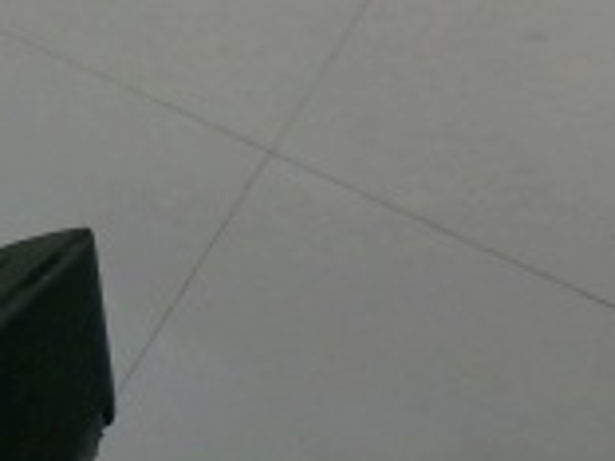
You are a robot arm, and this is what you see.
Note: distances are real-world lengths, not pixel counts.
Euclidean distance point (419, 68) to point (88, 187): 0.080 metres
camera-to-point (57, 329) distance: 0.085 metres
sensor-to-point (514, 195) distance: 0.182 metres
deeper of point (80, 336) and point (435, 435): Point (435, 435)
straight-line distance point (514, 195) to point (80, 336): 0.116 metres
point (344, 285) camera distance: 0.182 metres
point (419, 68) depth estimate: 0.198 metres
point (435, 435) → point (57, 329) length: 0.100 metres
